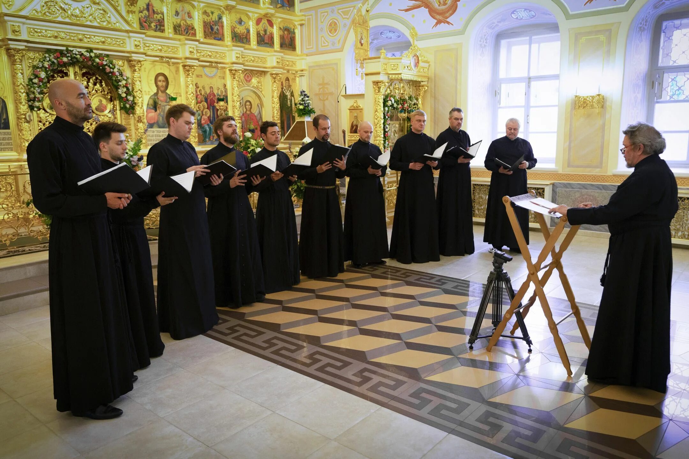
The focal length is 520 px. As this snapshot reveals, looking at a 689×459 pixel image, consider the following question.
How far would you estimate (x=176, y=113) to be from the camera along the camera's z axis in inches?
182

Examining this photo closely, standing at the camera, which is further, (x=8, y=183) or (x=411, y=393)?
(x=8, y=183)

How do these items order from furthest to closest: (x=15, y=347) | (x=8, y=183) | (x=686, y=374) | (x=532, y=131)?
(x=532, y=131) > (x=8, y=183) > (x=15, y=347) > (x=686, y=374)

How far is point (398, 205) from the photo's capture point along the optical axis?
303 inches

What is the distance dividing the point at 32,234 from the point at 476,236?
23.7ft

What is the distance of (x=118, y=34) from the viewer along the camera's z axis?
9898 millimetres

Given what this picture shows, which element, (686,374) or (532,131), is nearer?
(686,374)

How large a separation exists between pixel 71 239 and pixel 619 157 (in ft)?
29.7

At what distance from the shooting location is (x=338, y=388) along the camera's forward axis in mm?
3926

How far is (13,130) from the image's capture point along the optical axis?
889cm

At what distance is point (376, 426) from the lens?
11.1 feet

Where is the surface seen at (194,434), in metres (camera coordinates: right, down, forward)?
(-0.96, 1.31, 3.32)

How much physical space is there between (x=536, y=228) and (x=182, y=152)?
7553 mm

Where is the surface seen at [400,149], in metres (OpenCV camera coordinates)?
(0.83, -1.18, 7.67)

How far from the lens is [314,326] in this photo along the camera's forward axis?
17.0 ft

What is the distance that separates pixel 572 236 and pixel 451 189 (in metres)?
3.71

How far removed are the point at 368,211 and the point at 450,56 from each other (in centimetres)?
553

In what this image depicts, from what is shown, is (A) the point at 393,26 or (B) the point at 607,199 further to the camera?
(A) the point at 393,26

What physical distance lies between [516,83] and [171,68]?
7.38 meters

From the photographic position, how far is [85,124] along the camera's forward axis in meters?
9.36

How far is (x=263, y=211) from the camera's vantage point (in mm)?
6098

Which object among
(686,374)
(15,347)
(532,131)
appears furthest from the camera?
(532,131)

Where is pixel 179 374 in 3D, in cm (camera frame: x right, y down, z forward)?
(-133, 117, 419)
